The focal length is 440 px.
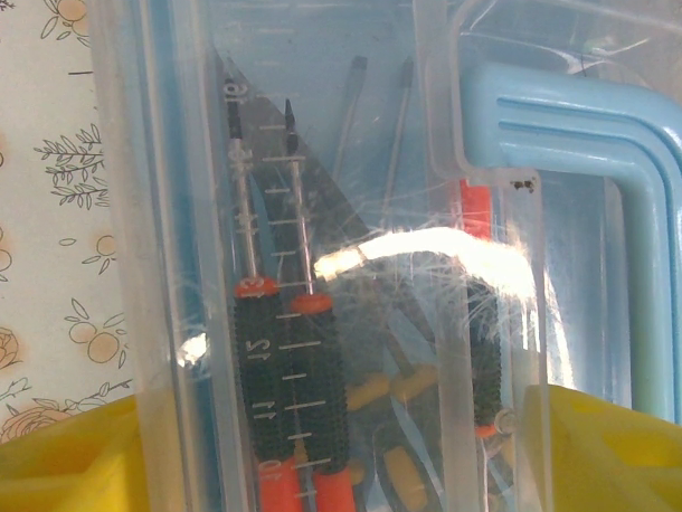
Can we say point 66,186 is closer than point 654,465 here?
No

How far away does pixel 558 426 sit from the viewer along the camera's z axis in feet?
0.26

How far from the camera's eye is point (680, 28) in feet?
0.82

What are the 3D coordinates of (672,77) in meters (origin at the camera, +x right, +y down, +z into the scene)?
(0.195, -0.105, 0.249)

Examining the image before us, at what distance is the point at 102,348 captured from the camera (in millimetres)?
181

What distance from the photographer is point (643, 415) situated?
2.92 inches

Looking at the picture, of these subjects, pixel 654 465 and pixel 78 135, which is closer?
pixel 654 465

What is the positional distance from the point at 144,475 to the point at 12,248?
0.14 metres

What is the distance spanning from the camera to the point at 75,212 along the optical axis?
6.94 inches

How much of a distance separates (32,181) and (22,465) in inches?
5.52

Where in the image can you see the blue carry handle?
(590, 151)

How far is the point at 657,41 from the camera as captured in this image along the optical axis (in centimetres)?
24.9

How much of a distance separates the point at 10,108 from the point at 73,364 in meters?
0.10

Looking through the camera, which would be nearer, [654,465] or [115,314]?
[654,465]

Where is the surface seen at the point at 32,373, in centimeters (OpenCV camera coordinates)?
(-12.3, 4.7, 17.5)

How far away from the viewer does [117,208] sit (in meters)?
0.18

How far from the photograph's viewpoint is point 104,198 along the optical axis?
0.18m

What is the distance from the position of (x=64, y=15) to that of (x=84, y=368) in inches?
5.59
